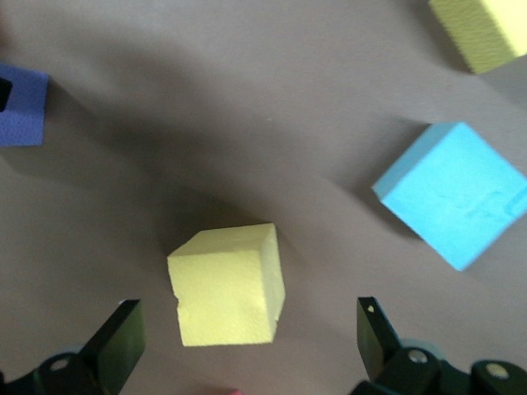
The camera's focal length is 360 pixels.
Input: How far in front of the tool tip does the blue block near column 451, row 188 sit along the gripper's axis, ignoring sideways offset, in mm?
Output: around 38 mm
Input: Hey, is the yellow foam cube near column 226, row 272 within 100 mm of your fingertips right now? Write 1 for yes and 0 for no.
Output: 1
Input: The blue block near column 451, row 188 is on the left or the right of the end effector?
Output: right
